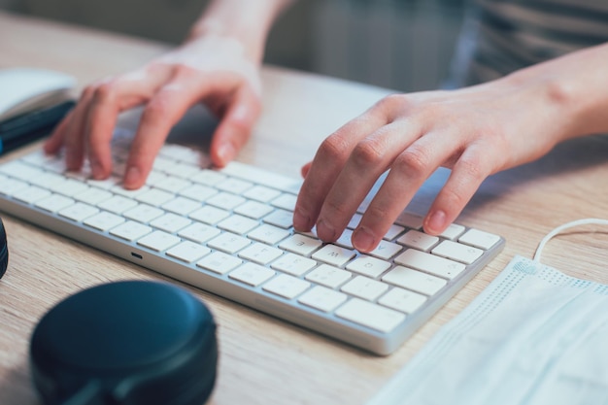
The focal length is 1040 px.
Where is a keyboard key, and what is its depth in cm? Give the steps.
Pixel: (429, 263)
Edge pixels: (395, 257), (461, 271)
Size in the image = √((461 - 395)² + (271 - 257)²) = 67 px
Physical size ≈ 2.6 cm
Depth = focal length × physical size / size in the image = 1040 × 2.6 / 67 = 40.4 cm
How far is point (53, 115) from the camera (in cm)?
58.1
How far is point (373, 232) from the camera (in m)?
0.411
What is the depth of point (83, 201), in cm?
46.6
